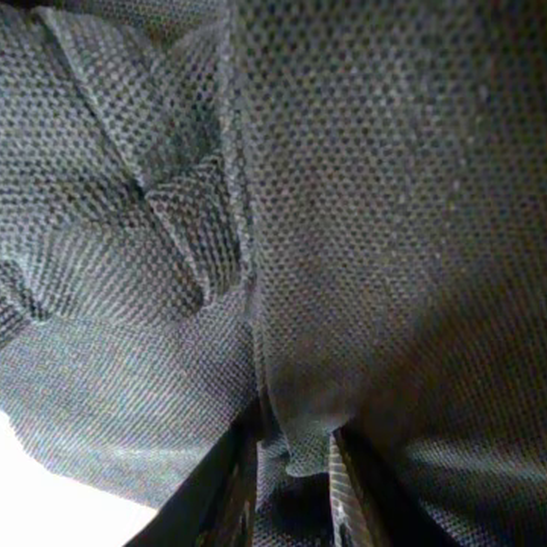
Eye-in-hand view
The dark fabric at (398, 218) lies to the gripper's right.
